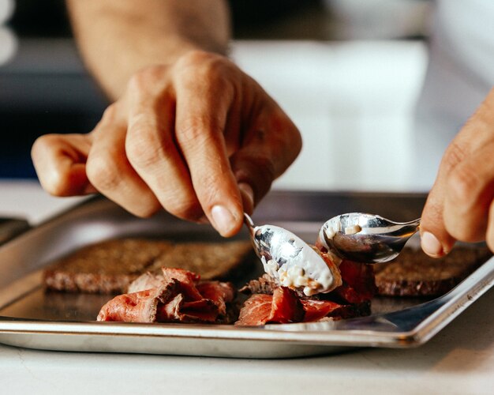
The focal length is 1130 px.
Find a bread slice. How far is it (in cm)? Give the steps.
Location: (140, 261)
Edges: (44, 273), (251, 251)
Span in the image = sqrt((251 - 44)^2 + (273 - 251)^2) = 208 px
True span: about 11.3 cm
Distance = focal length * true span / span in the image = 1130 * 11.3 / 208 = 61.4 cm
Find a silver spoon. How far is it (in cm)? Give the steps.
Location: (366, 237)
Edges: (319, 236), (413, 235)
Span in the image = sqrt((413 - 319)^2 + (236 - 235)^2) = 94 px
True span: about 4.1 cm
Distance = focal length * true span / span in the image = 1130 * 4.1 / 94 = 49.3 cm
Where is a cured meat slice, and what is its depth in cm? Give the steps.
Location: (170, 299)
Edges: (102, 307), (234, 293)
Span in the image = sqrt((234 - 102)^2 + (307 - 293)^2) = 133 px
True span: about 5.8 cm
Distance = focal length * true span / span in the image = 1130 * 5.8 / 133 = 49.3 cm
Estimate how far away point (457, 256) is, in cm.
59.1
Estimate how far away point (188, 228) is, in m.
0.700
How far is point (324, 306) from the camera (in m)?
0.483
